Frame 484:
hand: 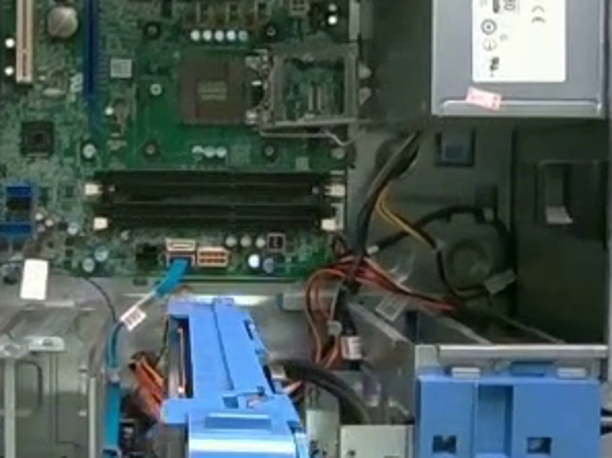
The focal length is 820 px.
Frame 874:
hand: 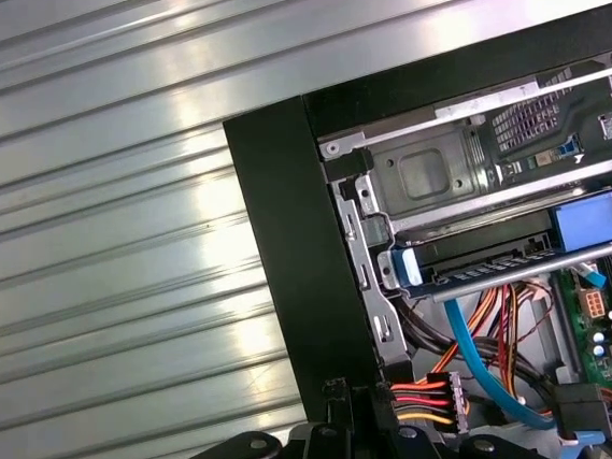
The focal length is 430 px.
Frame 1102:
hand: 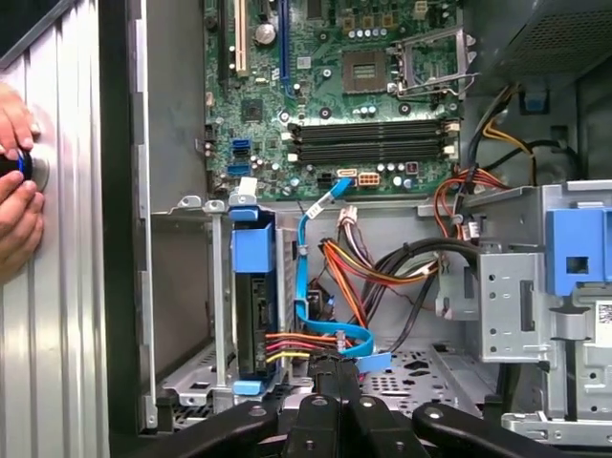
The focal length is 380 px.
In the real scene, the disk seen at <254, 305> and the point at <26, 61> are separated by 41.5 cm, point to point.
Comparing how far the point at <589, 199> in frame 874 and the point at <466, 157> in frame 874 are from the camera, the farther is the point at <466, 157> in frame 874.
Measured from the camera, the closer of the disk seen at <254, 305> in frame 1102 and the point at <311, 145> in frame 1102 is the disk seen at <254, 305> in frame 1102.
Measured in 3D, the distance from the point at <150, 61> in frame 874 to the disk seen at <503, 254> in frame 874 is 32.5 cm.
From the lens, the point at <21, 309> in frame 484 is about 48.1 cm away.
